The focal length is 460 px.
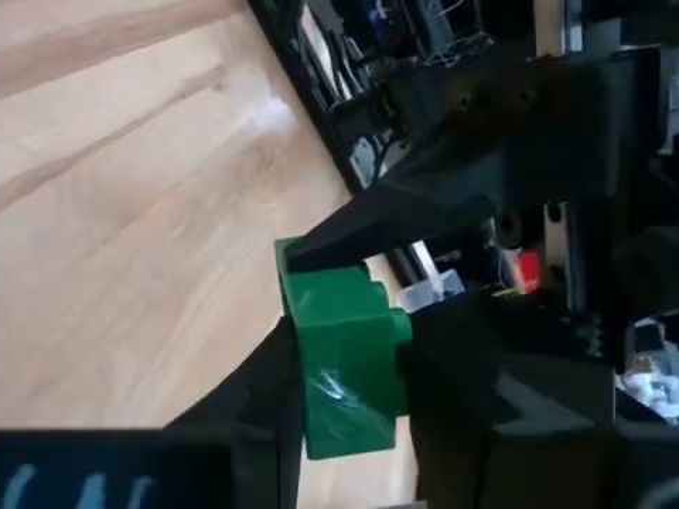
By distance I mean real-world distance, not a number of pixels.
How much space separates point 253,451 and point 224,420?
0.011 meters

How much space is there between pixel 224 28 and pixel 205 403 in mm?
464

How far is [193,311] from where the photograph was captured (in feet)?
0.988

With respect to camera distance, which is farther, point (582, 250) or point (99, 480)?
point (582, 250)

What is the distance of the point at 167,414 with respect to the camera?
0.260 metres

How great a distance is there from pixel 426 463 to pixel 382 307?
0.097 ft

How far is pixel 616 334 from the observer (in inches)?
5.61

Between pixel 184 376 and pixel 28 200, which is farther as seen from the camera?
pixel 184 376

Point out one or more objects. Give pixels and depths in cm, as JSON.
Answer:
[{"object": "green block", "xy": [337, 359], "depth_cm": 8.9}]

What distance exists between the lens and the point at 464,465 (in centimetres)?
6.7

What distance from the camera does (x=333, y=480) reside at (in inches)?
15.01

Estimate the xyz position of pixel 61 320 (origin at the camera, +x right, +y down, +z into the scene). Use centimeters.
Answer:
(-14.2, 3.4, 22.1)

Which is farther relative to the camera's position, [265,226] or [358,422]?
[265,226]

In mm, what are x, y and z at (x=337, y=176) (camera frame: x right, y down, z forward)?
(-4, -98, 574)

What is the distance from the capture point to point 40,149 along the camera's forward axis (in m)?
0.238

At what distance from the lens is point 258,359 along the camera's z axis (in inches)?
3.13

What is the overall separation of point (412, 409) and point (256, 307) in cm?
28.4

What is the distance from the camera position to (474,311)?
14.4cm
